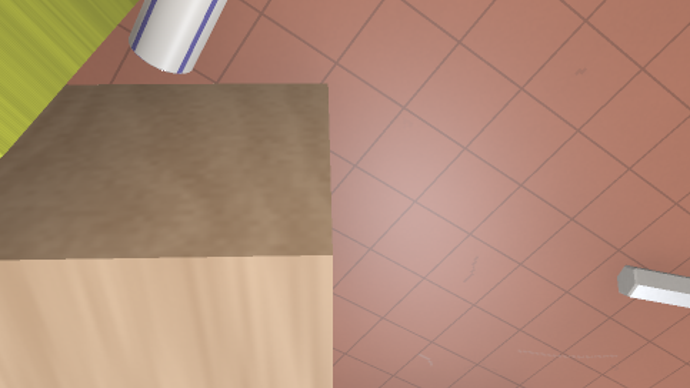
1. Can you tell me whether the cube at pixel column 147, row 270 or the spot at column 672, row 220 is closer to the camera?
The cube at pixel column 147, row 270.
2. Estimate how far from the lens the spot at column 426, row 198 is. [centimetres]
11.6 centimetres.
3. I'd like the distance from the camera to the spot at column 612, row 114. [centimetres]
10.7 centimetres.
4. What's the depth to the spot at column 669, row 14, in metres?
0.097 metres.
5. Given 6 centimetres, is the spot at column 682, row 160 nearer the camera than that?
No.
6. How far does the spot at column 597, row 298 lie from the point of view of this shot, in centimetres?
13.4 centimetres.
